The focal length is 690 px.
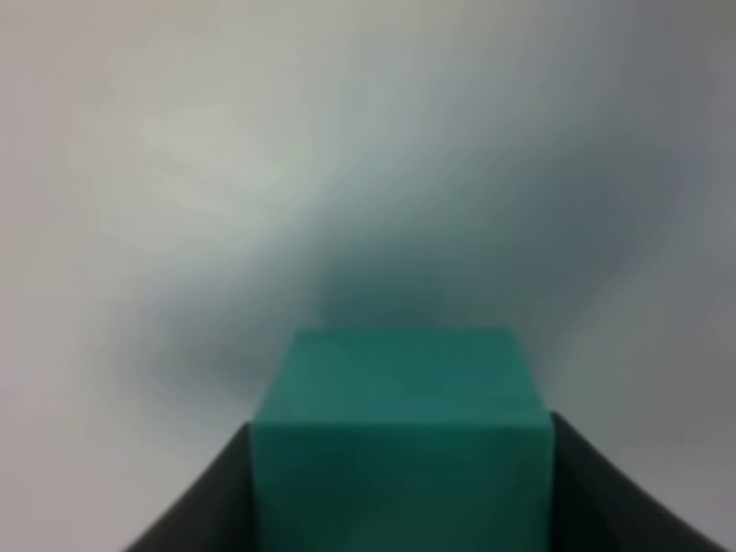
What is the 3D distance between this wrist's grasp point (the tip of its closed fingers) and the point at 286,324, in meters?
0.037

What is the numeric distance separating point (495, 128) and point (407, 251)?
0.092 ft

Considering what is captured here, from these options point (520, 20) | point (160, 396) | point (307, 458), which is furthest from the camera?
point (160, 396)

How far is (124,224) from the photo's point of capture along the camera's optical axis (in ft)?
0.452

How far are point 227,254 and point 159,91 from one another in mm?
33

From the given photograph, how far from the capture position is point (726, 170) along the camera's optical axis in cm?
12.8

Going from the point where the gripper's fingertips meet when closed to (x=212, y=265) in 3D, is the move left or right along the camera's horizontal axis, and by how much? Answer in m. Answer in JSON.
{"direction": "left", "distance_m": 0.035}

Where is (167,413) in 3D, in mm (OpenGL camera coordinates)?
(-42, -28, -147)

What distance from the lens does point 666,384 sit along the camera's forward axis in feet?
0.459

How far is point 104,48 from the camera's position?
0.426 feet

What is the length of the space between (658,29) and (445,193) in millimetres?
47

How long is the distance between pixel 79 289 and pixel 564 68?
0.338 feet

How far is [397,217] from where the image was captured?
0.133 meters

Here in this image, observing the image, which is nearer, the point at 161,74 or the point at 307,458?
the point at 307,458

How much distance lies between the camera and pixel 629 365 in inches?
5.49

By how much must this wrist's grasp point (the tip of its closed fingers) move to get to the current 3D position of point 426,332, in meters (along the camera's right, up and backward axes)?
(0.007, 0.020, -0.015)

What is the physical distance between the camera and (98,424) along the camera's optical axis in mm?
149

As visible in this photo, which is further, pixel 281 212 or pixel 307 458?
pixel 281 212

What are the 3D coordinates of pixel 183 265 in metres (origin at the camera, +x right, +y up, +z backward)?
(-0.037, 0.003, -0.139)

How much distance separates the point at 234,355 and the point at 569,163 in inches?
3.01

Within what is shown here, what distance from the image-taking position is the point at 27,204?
0.138 metres

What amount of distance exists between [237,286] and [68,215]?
0.036m

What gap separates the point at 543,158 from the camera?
5.07 inches

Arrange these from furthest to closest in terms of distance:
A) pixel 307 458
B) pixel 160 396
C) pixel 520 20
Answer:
pixel 160 396, pixel 520 20, pixel 307 458

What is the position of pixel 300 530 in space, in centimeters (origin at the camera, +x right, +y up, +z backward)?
(-1.0, -3.8, -10.5)
